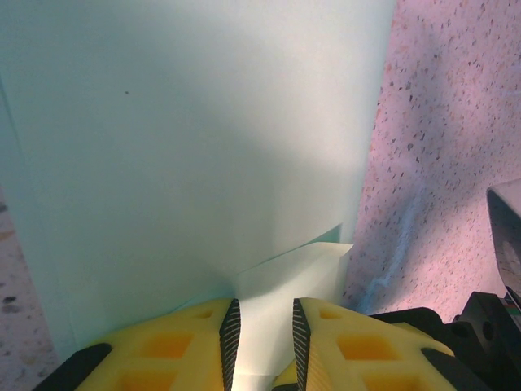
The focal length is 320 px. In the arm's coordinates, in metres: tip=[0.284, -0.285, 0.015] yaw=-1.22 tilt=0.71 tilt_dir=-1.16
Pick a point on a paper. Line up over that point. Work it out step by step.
Paper: at (186, 147)
Spot straight below the gripper: (251, 299)
Gap right in the picture: about -0.015 m
Gap up in the picture: about 0.051 m
Picture right, in the arm's axes = (cos(yaw), sin(yaw)) = (cos(-1.22), sin(-1.22)) = (0.344, -0.939)
Picture up, in the arm's axes = (-sin(yaw), cos(yaw)) = (0.939, 0.344)
Move = gap right * picture right + gap up * picture up = -0.015 * (0.344, -0.939) + 0.051 * (0.939, 0.344) = (0.043, 0.032) m
New position = tip + move = (0.284, -0.285) + (0.043, 0.032) = (0.327, -0.253) m
Length of the move = sqrt(0.043^2 + 0.032^2) = 0.054 m
Lined up before moving (within 0.02 m)? 0.054 >= 0.02, so no
